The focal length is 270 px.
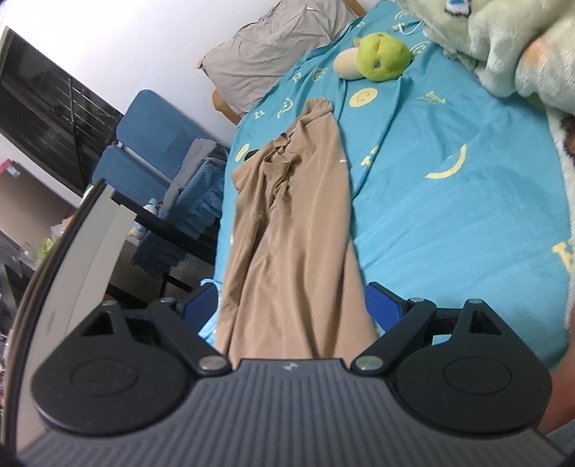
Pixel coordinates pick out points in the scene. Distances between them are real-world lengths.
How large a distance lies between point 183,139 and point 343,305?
130.5 cm

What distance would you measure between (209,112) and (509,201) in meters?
1.323

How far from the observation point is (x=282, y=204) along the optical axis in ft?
1.376

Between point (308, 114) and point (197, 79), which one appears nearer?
point (308, 114)

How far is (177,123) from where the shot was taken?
1206 mm

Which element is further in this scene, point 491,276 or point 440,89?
point 440,89

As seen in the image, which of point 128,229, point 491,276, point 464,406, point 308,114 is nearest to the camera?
point 464,406

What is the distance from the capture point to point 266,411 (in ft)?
0.141

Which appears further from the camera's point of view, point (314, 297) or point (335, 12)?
point (335, 12)

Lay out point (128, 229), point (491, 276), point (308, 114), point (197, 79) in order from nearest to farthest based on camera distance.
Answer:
point (491, 276) < point (308, 114) < point (128, 229) < point (197, 79)

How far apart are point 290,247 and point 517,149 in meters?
0.307

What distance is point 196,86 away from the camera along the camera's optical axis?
3.625 ft

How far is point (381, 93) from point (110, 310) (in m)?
0.511

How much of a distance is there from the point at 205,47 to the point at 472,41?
46.21 inches

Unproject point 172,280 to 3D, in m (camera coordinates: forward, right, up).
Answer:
(1.443, -0.711, -0.304)

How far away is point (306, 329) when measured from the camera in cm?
26.2

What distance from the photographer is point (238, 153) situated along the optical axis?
0.807 meters

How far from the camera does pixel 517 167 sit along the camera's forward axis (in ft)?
0.647

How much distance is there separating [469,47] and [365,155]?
0.718ft

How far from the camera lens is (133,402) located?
0.127ft

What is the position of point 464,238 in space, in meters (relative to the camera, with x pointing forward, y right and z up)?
(0.212, 0.158, -0.009)

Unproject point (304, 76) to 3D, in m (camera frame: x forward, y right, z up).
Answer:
(0.752, 0.037, 0.485)

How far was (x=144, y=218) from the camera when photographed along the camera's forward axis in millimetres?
823
